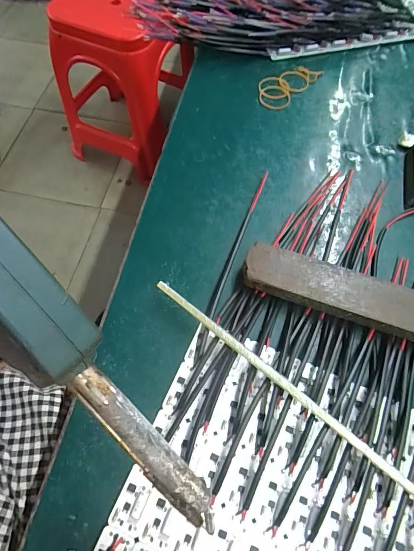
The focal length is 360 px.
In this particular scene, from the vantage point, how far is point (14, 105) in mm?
1285

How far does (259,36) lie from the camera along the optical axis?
0.40m

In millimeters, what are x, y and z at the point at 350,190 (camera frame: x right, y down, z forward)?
(132, -78, 331)

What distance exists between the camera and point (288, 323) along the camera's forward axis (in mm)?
273

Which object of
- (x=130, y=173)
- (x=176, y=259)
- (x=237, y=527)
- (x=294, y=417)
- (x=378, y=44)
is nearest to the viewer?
(x=237, y=527)

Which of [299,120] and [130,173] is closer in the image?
[299,120]

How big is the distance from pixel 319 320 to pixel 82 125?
1.05 metres

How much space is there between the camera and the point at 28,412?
316 millimetres

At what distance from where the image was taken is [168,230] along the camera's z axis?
1.011ft

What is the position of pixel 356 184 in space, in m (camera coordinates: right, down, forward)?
(0.139, -0.085, 0.336)

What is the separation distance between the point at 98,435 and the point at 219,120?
302 mm

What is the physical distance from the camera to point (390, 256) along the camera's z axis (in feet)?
1.00

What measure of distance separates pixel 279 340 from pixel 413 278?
4.98 inches

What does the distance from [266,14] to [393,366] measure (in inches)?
15.39

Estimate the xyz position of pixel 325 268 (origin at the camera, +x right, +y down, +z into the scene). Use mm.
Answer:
(90, -5, 275)

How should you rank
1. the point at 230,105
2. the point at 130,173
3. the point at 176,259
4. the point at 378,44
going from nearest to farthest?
the point at 176,259 → the point at 230,105 → the point at 378,44 → the point at 130,173

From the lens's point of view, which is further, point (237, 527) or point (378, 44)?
point (378, 44)

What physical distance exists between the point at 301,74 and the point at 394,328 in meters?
0.30

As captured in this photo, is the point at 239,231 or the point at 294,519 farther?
the point at 239,231

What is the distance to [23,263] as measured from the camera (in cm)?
13.7

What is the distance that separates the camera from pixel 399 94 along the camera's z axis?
1.302ft

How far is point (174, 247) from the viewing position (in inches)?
11.87

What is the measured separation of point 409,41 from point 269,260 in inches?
14.96
